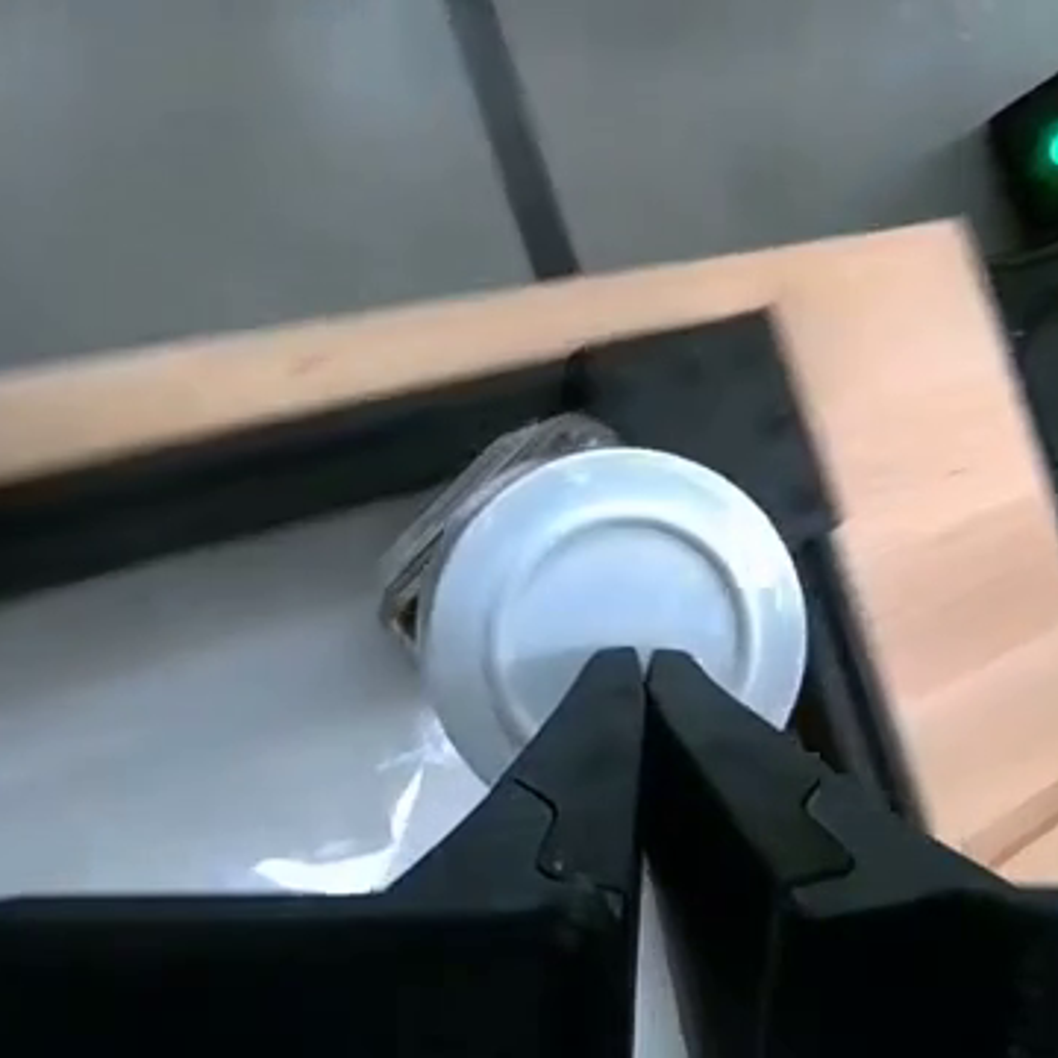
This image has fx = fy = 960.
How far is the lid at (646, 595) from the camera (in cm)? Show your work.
Physical size ≈ 4.7 cm
Opposite edges: (423, 638), (793, 567)
Apparent size = √((793 − 423)² + (638 − 567)²) = 377 px
Depth = focal length × physical size / apparent size = 960 × 4.7 / 377 = 12.0 cm
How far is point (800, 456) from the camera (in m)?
0.236
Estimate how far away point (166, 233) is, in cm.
99.4
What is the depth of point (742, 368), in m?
0.231
